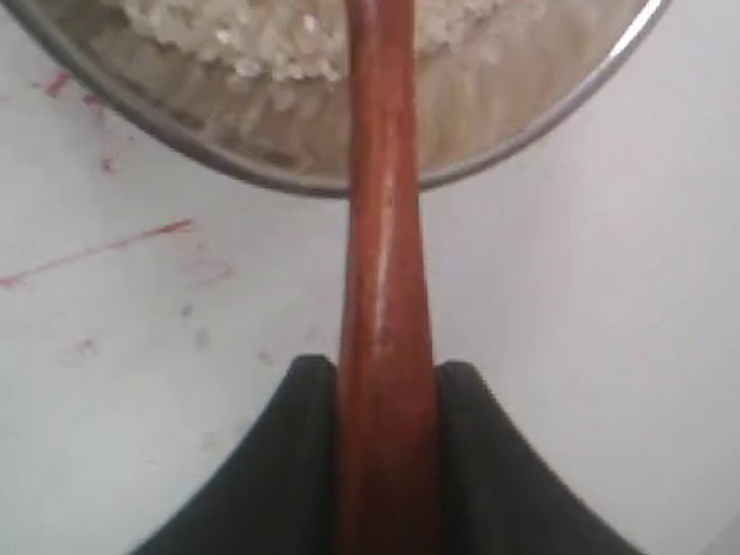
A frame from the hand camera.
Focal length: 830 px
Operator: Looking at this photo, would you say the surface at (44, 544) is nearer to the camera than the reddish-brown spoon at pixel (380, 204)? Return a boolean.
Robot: false
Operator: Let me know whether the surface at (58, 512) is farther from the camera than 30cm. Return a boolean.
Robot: false
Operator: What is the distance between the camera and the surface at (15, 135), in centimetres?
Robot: About 17cm.
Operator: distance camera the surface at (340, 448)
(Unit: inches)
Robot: That's 4in.
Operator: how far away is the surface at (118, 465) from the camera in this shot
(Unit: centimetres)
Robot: Approximately 22cm.
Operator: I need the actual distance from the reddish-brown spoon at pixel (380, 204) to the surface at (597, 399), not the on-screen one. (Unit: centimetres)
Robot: About 28cm.
